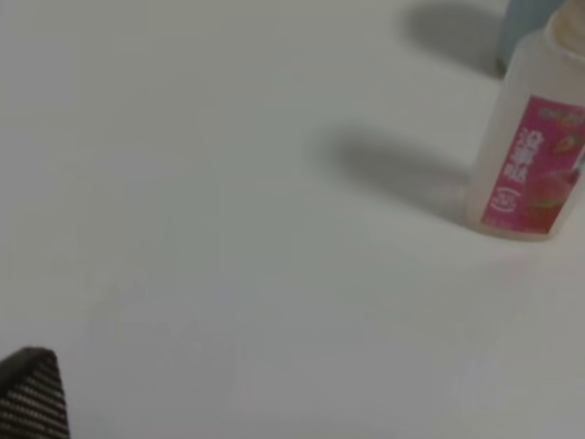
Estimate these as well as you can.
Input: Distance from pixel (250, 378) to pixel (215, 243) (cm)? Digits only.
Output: 9
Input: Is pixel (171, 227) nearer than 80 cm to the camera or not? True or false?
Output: True.
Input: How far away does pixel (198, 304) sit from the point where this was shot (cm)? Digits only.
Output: 36
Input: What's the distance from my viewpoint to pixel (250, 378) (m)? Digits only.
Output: 0.33
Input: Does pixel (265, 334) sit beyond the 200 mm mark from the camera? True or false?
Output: True.
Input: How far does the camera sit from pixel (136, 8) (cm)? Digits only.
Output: 53
